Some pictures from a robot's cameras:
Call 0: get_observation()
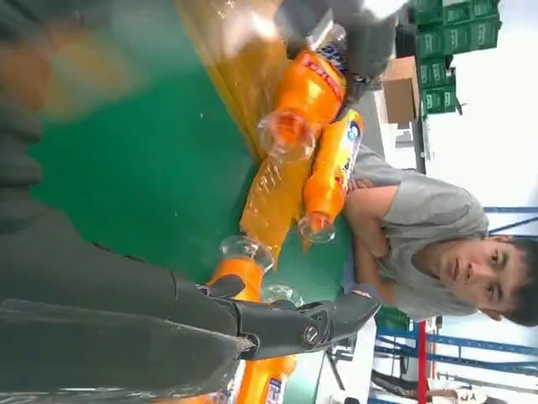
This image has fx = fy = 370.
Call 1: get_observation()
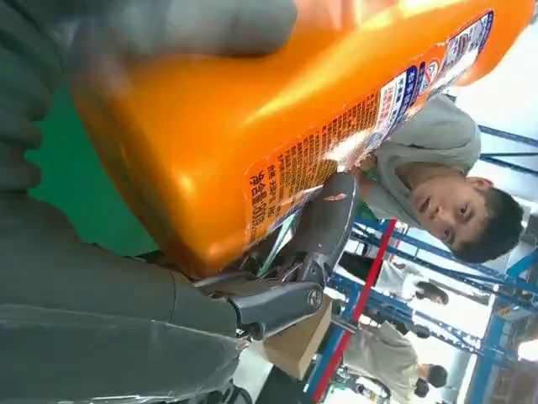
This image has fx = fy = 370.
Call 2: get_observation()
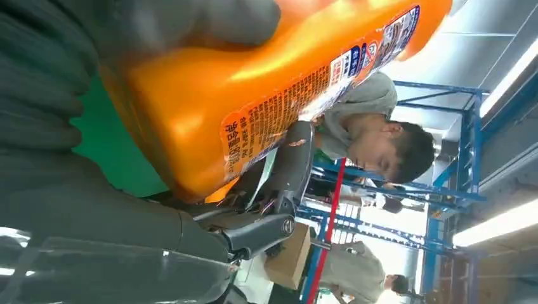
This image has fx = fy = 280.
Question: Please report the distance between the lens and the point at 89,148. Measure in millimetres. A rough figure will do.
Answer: approx. 276 mm

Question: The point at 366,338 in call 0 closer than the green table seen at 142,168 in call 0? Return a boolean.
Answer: false

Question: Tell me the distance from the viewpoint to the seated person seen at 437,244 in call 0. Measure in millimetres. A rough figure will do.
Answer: approx. 779 mm

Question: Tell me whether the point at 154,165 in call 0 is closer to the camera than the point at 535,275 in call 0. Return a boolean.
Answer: true

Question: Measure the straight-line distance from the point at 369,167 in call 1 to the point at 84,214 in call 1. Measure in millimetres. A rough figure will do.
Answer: approx. 750 mm

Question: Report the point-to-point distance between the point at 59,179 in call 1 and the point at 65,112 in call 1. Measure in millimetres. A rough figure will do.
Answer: approx. 52 mm

